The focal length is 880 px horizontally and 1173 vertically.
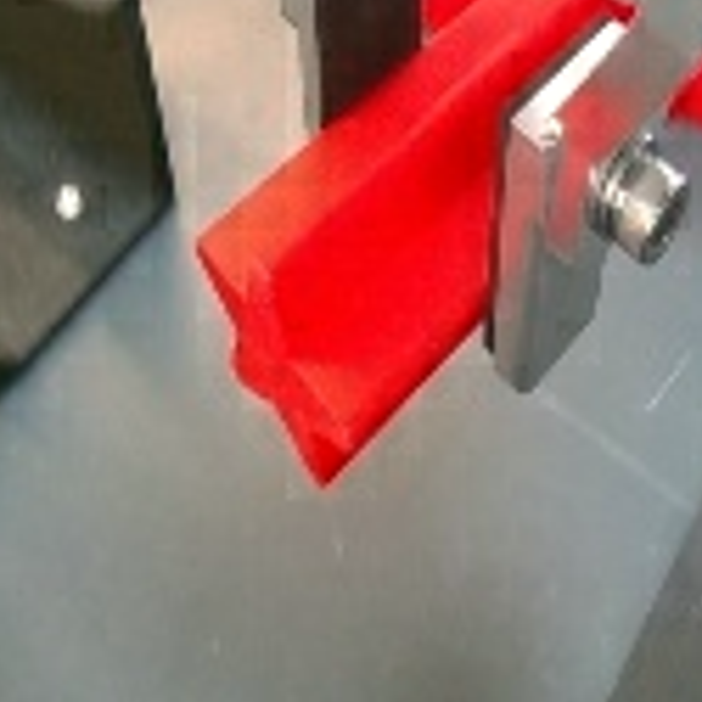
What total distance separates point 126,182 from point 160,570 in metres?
0.121

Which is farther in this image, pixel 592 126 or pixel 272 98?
pixel 272 98

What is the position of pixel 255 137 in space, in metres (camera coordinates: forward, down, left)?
(0.360, -0.064, 0.038)

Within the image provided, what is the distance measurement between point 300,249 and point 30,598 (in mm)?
185

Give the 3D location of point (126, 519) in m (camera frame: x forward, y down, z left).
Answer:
(0.282, 0.040, 0.071)

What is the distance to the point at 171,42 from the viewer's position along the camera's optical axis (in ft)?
1.270

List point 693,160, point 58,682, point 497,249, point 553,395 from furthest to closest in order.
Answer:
point 693,160
point 553,395
point 58,682
point 497,249

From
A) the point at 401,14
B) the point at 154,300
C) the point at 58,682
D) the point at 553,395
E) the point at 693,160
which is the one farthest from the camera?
the point at 693,160

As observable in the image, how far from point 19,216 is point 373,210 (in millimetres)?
241

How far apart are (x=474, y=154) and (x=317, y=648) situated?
6.16 inches

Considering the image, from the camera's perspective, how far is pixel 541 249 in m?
0.113

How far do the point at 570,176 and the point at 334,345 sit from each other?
39mm

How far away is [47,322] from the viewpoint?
1.018 feet

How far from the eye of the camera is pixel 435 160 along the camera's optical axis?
0.132m

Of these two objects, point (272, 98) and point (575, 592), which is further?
point (272, 98)

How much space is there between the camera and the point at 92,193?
33.7 cm

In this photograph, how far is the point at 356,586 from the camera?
269 mm

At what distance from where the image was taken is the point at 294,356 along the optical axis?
0.413ft

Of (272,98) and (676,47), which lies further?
(272,98)

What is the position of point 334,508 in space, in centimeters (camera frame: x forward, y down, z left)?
(28.2, 3.8, 0.5)

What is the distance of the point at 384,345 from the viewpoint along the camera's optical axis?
12.7 cm

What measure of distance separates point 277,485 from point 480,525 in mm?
66

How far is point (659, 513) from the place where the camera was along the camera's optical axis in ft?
0.913
